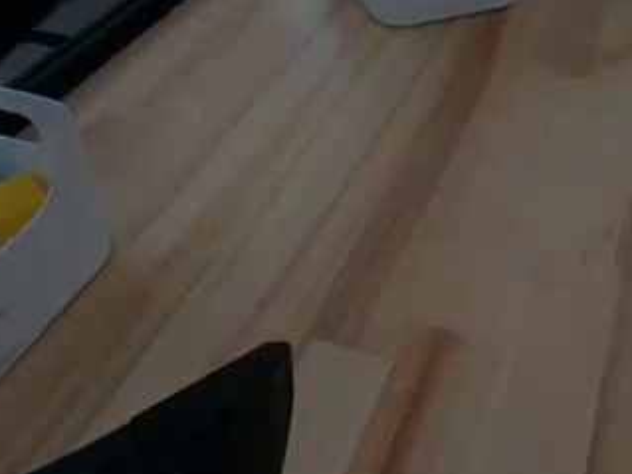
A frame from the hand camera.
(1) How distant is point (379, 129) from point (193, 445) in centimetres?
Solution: around 36 cm
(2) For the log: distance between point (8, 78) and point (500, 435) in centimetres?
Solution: around 41 cm
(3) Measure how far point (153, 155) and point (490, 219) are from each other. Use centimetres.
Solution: around 21 cm
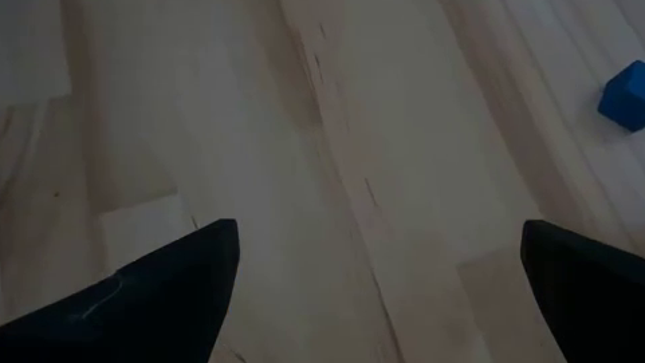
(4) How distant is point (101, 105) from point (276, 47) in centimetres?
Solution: around 11 cm
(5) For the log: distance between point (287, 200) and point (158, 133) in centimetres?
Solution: around 9 cm
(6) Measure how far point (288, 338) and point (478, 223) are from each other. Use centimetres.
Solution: around 13 cm
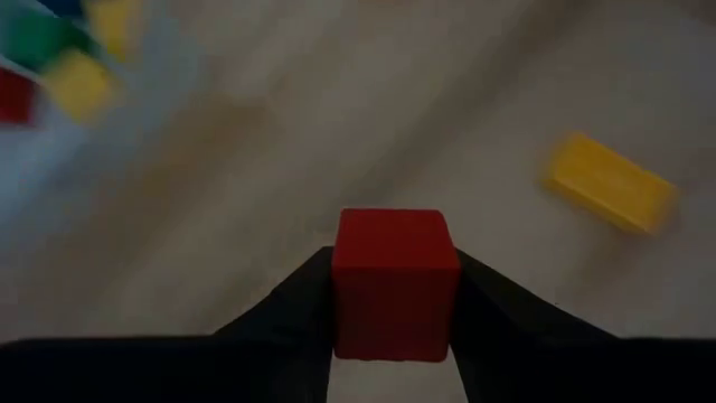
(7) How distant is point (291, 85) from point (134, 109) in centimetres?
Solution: around 11 cm
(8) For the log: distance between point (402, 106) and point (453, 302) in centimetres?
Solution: around 17 cm
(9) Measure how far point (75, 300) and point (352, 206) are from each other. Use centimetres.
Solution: around 19 cm
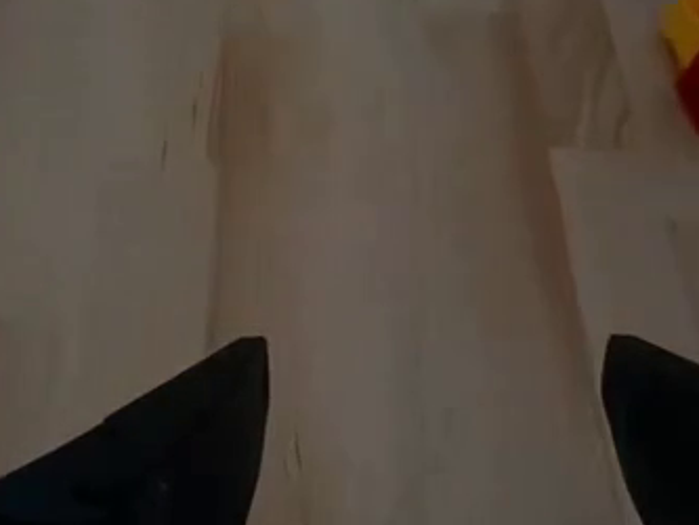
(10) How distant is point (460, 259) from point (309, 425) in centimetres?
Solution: around 9 cm
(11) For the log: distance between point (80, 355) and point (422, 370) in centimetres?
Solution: around 12 cm
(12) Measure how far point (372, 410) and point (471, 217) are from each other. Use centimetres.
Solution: around 9 cm
